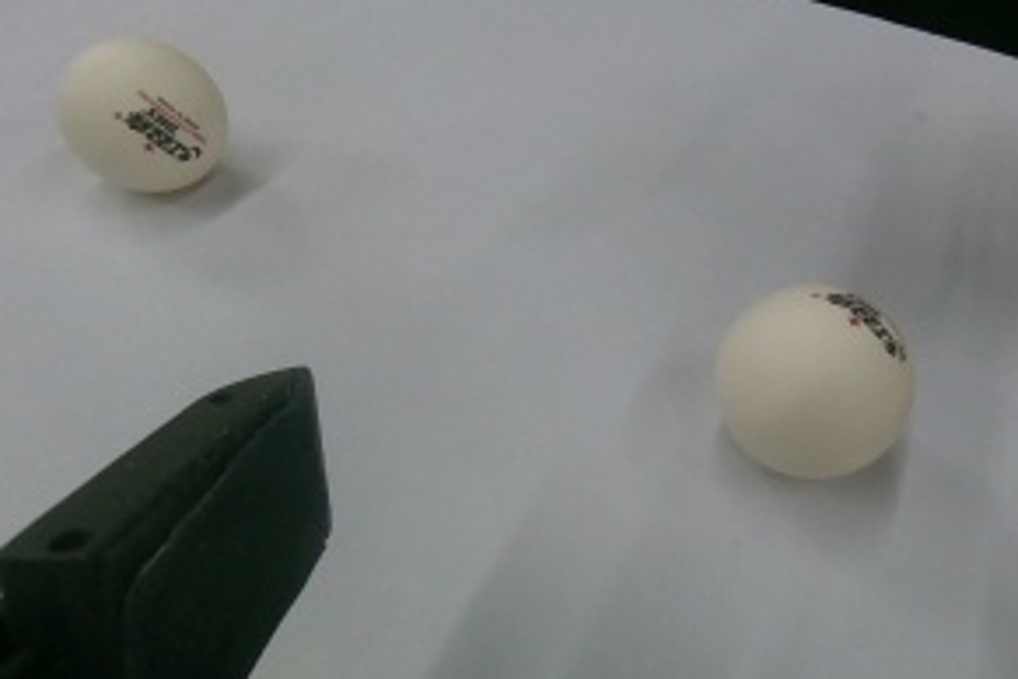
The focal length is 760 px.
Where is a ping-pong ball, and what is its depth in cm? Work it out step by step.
Pixel: (813, 372)
Edge pixels: (718, 383), (911, 383)
Apparent span = 911 − 718 = 193 px
Physical span ≈ 3.6 cm
Depth = focal length × physical span / apparent span = 760 × 3.6 / 193 = 14.2 cm
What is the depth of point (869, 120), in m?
0.285
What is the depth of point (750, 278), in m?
0.213
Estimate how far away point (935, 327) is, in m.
0.206
